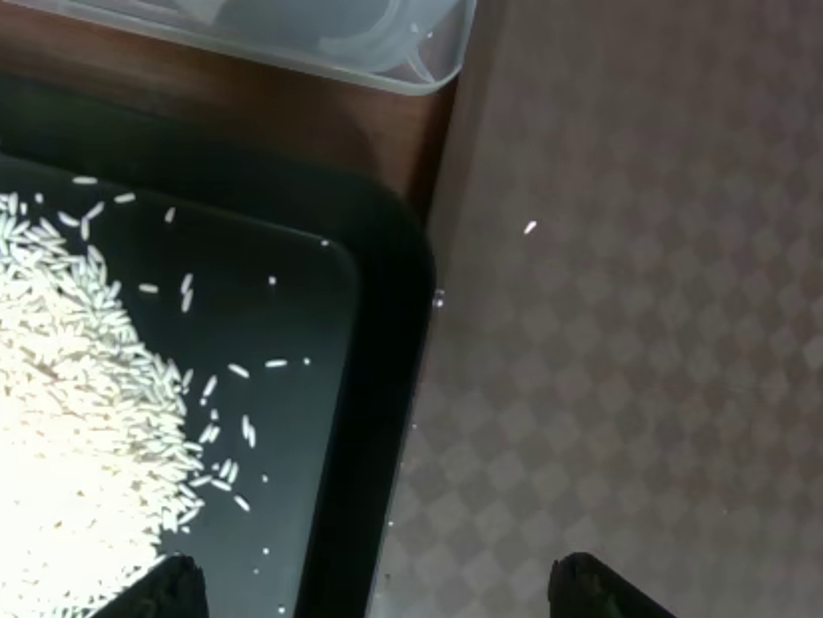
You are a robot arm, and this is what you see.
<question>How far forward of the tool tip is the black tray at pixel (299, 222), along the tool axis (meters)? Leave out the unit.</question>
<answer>0.124</answer>
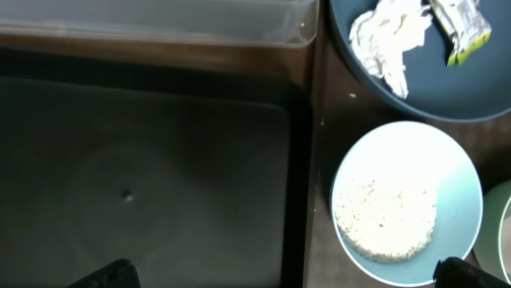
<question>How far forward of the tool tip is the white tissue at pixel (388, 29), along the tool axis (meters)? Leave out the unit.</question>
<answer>0.212</answer>
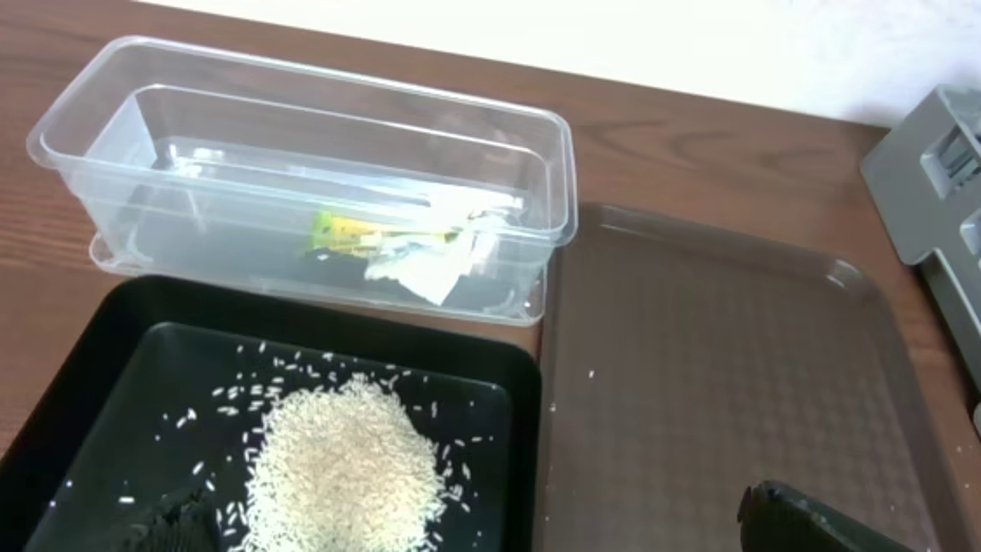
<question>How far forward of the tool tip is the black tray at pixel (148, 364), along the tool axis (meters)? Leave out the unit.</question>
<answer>0.235</answer>
